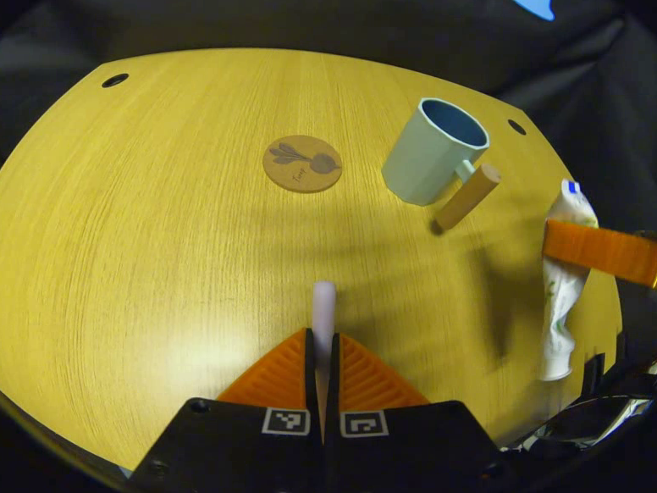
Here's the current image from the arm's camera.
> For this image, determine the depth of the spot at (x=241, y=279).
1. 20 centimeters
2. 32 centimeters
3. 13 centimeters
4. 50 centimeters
1
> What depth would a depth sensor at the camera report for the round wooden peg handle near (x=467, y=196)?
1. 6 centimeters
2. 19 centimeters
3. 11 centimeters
2
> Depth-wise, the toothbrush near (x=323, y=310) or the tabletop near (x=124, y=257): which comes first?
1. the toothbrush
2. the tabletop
1
